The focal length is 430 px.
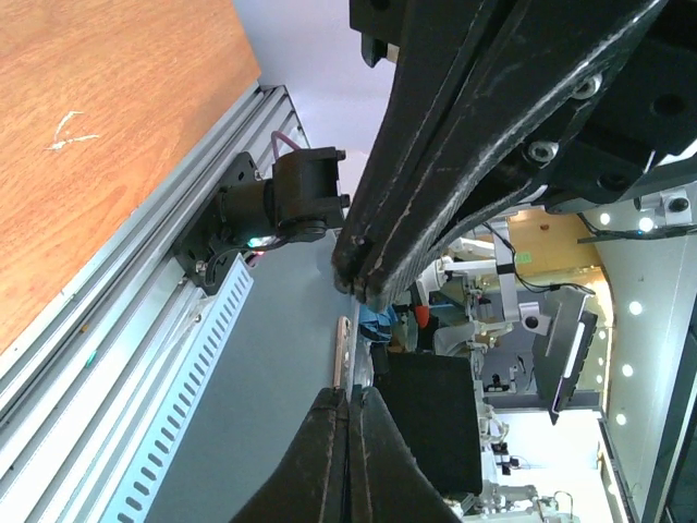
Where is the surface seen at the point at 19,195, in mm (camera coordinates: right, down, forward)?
(-213, -41, 275)

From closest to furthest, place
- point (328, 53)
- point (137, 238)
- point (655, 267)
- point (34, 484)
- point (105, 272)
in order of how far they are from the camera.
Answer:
point (34, 484) < point (105, 272) < point (137, 238) < point (328, 53) < point (655, 267)

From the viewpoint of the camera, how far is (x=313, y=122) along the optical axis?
0.743 m

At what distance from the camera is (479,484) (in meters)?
1.237

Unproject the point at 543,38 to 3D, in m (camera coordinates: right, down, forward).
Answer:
(0.034, -0.038, 0.073)

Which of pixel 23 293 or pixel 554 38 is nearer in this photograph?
pixel 554 38

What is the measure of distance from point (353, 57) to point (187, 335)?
0.479 metres

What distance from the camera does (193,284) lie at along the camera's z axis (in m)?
0.422

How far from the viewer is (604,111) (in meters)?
0.117

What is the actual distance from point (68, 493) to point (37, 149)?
0.231 m

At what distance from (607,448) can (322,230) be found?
3912 mm

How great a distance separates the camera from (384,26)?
131 millimetres

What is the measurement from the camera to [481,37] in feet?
0.255

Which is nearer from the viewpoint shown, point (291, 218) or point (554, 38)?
point (554, 38)

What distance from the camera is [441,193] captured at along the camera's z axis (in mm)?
79

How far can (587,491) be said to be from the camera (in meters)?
3.324

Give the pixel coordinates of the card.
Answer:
(342,351)

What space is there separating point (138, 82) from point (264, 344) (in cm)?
31.7
